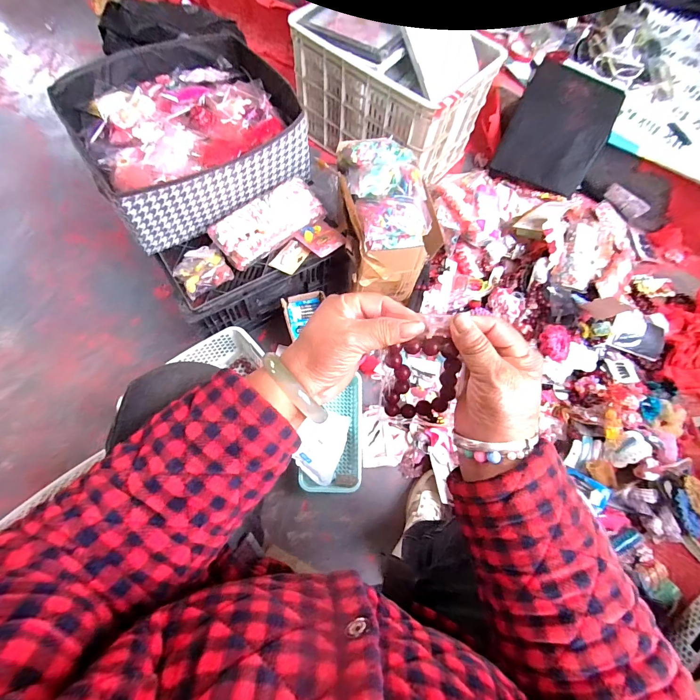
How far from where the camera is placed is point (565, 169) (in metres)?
1.100

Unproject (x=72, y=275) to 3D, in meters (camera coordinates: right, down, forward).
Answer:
(-0.752, -0.202, 0.957)

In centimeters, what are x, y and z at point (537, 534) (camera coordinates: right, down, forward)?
(13.0, 12.8, 24.5)

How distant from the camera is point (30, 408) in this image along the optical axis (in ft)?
2.656

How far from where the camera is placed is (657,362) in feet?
3.180

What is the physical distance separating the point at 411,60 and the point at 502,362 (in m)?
0.984

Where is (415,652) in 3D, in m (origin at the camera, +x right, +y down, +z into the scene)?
(0.041, 0.190, 0.222)

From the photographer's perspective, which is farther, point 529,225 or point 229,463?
point 529,225

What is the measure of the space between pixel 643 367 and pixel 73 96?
1477 mm

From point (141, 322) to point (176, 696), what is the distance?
35.06 inches

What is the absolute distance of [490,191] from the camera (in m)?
1.019

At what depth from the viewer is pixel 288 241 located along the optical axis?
781mm

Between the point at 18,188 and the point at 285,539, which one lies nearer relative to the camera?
the point at 285,539

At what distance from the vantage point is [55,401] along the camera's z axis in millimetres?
827

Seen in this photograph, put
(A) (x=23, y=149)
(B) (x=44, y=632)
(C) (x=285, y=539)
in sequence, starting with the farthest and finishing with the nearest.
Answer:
(A) (x=23, y=149), (C) (x=285, y=539), (B) (x=44, y=632)

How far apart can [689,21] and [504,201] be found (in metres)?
1.264

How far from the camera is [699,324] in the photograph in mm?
1002

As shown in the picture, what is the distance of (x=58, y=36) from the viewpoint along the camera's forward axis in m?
1.312

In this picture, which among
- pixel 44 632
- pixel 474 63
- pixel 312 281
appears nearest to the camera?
pixel 44 632

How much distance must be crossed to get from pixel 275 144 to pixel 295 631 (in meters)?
0.729

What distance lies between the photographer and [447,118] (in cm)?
92.8

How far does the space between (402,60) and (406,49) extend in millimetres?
33

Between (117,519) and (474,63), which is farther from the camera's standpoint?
(474,63)
